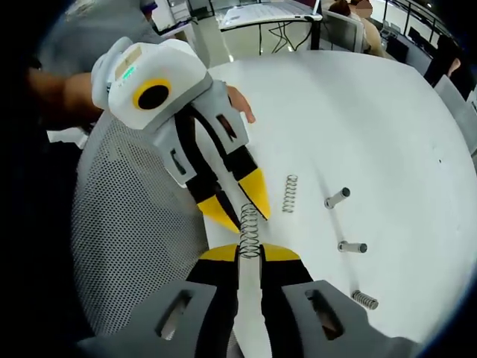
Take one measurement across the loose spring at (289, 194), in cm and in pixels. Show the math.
Real span ≈ 5.7 cm
Edge pixels: (287, 213), (292, 174)
Span in the image = √((292 − 287)² + (213 − 174)²) = 39 px
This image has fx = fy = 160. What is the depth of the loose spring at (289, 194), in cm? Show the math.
Depth = focal length × real span ÷ span in the image = 160 × 5.7 ÷ 39 = 23.4 cm
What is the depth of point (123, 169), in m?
0.16
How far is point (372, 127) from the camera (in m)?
0.23
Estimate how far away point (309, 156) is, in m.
0.23
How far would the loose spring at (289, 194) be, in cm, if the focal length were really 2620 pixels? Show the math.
Depth = focal length × real span ÷ span in the image = 2620 × 5.7 ÷ 39 = 382.9 cm
